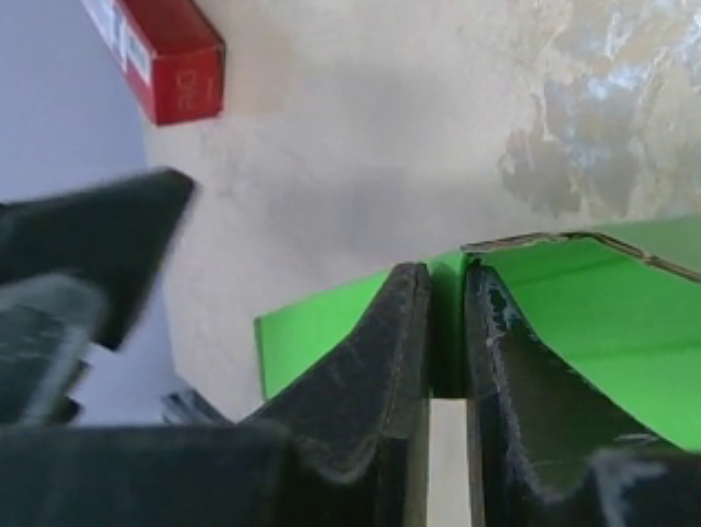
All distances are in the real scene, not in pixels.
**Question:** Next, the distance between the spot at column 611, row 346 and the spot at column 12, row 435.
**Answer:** Roughly 16.0 cm in a straight line.

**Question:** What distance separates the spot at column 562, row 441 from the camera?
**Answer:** Somewhere near 7.6 cm.

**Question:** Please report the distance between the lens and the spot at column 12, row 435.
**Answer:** That's 3.7 cm.

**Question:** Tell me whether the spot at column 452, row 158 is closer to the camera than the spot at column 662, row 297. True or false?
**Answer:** False.

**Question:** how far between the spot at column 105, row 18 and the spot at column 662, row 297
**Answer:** I'd say 47.1 cm.

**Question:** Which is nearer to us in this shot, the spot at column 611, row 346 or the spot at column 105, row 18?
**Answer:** It looks like the spot at column 611, row 346 is nearer.

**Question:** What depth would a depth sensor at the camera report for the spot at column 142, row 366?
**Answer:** It's 78.0 cm away.

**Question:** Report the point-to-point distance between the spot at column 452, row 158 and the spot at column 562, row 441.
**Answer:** About 22.1 cm.

